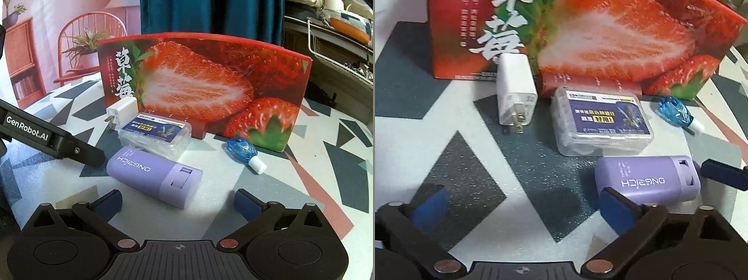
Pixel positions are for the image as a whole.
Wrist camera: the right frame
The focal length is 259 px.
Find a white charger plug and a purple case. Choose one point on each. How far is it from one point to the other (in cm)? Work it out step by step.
White charger plug: at (514, 89), depth ≈ 17.6 cm
Purple case: at (649, 181), depth ≈ 16.5 cm
Offset across the image ≈ 11.5 cm
Depth offset = 17.6 − 16.5 = 1.1 cm
Distance = √(offset across the image² + depth offset²) = √(11.5² + 1.1²) = 11.6 cm
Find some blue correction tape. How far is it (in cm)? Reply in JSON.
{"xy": [675, 109], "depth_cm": 23.3}
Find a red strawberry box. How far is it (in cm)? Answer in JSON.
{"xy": [597, 33], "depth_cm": 19.2}
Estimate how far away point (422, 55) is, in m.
0.235
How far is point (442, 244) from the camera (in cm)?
13.9
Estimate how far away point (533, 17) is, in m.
0.177
